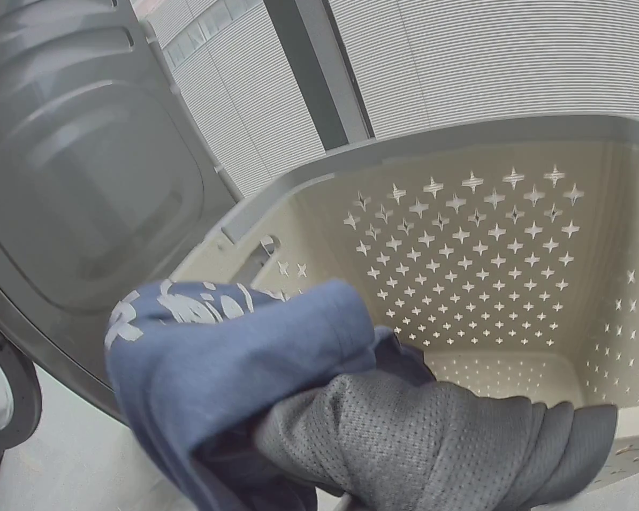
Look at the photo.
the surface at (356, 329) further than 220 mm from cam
no
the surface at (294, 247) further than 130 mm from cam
yes
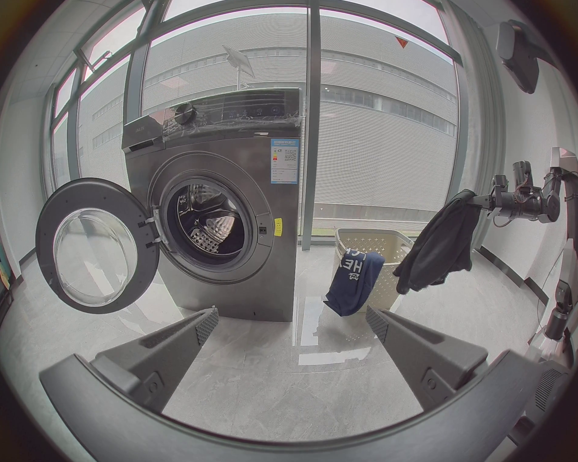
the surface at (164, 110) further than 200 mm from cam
yes
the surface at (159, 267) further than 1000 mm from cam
no
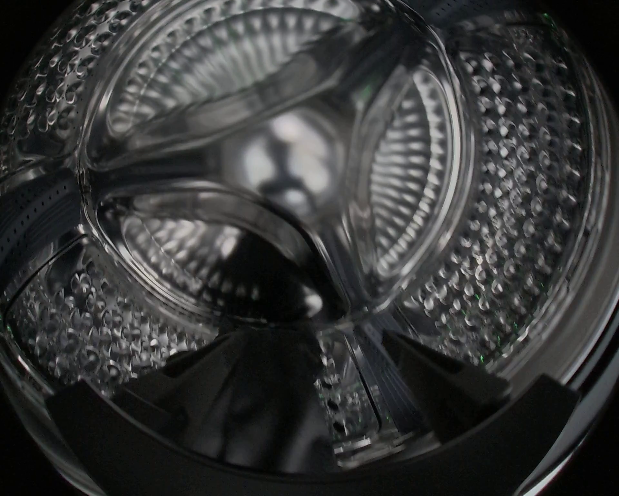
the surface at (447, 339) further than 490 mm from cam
no
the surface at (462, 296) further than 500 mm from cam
no
